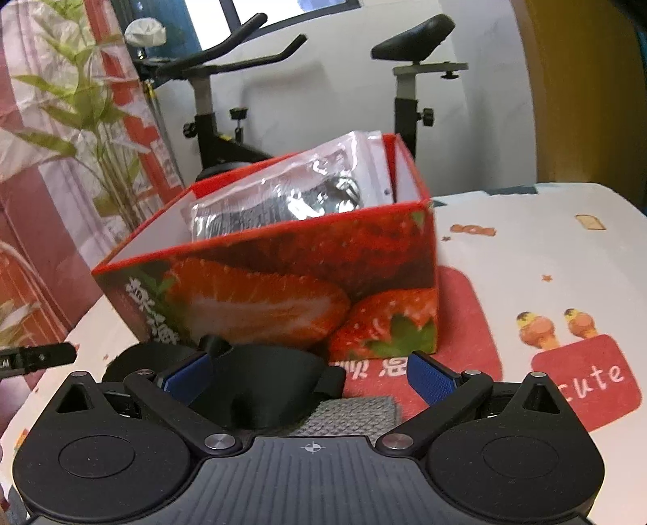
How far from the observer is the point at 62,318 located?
417 mm

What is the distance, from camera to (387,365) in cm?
22.7

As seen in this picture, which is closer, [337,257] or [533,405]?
[533,405]

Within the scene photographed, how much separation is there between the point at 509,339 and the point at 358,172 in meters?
0.232

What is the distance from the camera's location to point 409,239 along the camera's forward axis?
0.534 feet

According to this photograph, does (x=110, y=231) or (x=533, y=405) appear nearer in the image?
(x=533, y=405)

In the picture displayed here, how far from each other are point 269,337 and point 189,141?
1.140m

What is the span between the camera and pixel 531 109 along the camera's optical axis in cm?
39.5

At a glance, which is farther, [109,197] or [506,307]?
[109,197]

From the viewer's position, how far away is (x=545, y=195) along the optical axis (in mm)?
357

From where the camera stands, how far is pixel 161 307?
0.803ft

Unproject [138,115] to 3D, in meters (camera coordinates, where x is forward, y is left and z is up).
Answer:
(0.607, 0.453, 0.435)

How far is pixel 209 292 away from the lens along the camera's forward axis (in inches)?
8.63

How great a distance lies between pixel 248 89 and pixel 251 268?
104.5 cm

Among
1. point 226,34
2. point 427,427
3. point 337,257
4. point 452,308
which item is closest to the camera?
point 427,427

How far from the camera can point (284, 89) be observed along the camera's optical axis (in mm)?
923

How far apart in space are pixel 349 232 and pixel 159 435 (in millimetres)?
139

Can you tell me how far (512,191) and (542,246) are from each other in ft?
0.576

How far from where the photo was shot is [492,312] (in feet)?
0.755

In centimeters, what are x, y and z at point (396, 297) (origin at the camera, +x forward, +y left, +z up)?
(19.1, -5.5, -1.1)

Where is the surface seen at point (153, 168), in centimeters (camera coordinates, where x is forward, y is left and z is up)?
(67.0, 41.2, 29.5)

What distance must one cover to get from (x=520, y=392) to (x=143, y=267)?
0.829 feet

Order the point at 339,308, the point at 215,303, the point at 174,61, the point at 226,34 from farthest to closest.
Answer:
the point at 226,34 > the point at 174,61 > the point at 215,303 > the point at 339,308
